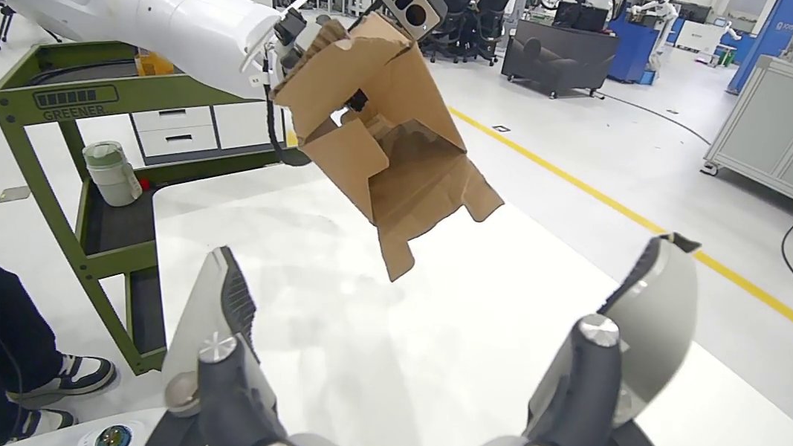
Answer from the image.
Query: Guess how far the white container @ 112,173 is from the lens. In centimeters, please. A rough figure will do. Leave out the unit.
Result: 77
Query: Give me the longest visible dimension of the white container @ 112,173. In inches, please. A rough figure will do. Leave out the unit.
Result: 6
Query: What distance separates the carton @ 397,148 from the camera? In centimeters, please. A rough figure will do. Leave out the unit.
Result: 25
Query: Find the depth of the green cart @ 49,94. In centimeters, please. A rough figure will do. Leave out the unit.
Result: 49
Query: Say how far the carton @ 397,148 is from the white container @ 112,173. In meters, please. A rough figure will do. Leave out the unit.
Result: 0.85
